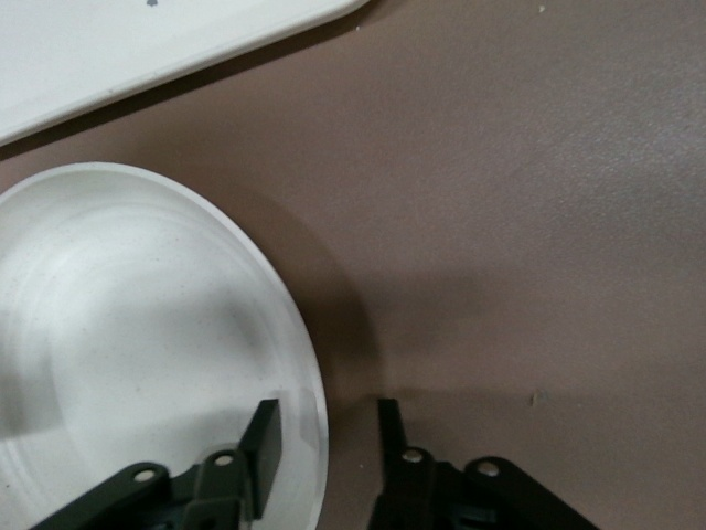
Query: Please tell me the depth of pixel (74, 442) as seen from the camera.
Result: Estimated at 204 mm.
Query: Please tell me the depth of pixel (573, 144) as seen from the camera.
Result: Estimated at 139 mm.
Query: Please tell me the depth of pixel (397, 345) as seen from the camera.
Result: Estimated at 159 mm.
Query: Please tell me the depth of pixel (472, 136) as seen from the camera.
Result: Estimated at 147 mm.
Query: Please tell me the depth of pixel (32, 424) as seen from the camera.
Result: Estimated at 209 mm.
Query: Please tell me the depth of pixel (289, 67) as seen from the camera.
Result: Estimated at 164 mm.
